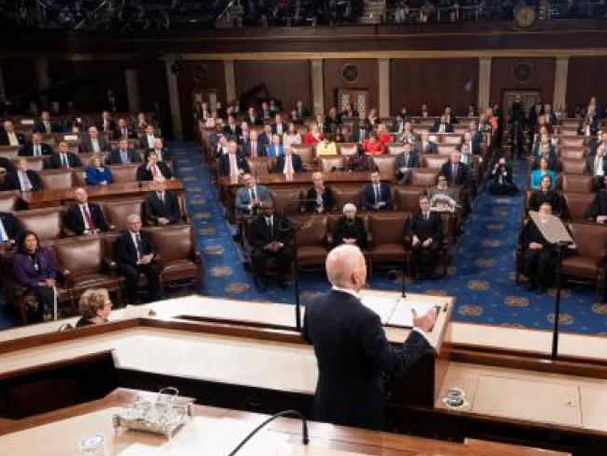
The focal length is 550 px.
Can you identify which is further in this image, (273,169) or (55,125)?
(55,125)

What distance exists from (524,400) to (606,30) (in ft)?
47.0

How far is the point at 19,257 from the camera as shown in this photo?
620 cm

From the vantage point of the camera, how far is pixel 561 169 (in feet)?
29.2

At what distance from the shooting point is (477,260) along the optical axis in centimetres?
747

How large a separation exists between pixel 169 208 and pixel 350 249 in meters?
5.90

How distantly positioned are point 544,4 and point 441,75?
11.6 feet

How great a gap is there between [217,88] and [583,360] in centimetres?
1728

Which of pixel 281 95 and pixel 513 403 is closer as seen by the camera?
pixel 513 403

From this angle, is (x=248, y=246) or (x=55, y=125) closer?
(x=248, y=246)

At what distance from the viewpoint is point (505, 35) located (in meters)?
14.7

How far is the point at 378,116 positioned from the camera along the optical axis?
16.9 meters

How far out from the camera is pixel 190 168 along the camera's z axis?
574 inches

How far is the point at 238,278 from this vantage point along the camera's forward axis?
24.4ft

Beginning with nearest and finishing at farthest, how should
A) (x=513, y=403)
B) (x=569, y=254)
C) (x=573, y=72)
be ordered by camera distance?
1. (x=513, y=403)
2. (x=569, y=254)
3. (x=573, y=72)

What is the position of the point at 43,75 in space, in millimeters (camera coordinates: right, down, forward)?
(-8121, -4914, 19060)

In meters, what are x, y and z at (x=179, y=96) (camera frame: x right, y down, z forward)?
(-4.07, -4.46, 19.41)

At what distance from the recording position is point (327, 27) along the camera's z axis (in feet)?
54.1

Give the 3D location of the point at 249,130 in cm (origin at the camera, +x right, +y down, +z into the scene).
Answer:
(-116, -222, 1279)

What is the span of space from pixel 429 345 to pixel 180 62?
59.0ft

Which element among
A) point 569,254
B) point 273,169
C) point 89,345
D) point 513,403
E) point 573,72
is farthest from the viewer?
point 573,72

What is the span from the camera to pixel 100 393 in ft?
11.6

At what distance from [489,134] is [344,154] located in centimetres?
427
